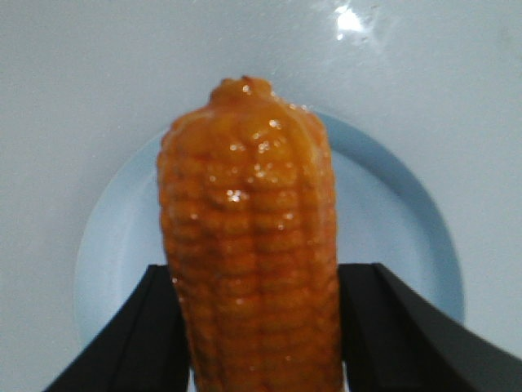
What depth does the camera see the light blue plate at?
about 0.207 meters
